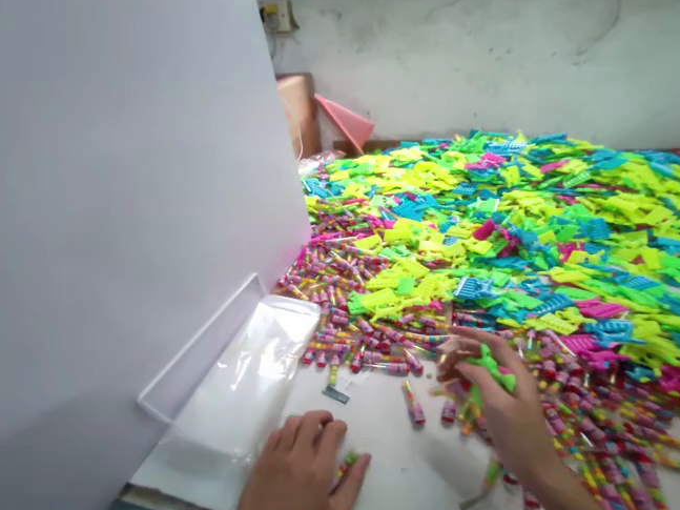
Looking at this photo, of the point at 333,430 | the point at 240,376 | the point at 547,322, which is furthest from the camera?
the point at 547,322

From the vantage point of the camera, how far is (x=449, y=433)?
0.359 m

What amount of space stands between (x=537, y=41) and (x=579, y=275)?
0.836m

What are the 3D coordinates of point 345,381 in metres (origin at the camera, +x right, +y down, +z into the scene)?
(0.008, 0.213, 0.420)

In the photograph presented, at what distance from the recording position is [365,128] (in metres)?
0.994

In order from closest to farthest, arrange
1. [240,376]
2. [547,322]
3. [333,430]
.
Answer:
[333,430] → [240,376] → [547,322]

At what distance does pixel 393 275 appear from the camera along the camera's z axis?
549mm

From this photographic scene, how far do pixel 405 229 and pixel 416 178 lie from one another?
26.9cm

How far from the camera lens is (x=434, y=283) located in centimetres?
52.1

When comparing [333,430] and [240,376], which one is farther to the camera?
[240,376]

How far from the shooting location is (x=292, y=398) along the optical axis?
1.302 ft

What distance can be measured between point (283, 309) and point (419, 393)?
0.234m

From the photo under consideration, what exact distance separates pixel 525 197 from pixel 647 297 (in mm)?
340

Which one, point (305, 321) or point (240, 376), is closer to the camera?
point (240, 376)

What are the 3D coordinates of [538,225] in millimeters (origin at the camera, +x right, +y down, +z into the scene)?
(415, -83, 682)

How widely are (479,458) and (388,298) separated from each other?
255mm

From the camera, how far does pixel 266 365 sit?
413mm

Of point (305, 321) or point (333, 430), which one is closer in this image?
point (333, 430)

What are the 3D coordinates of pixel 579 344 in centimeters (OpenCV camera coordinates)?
(31.3, 15.5, 42.5)

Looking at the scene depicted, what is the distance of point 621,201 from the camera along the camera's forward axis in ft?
2.128

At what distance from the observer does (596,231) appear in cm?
64.2

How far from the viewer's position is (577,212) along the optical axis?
67.5 cm

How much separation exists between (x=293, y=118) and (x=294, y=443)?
0.927m
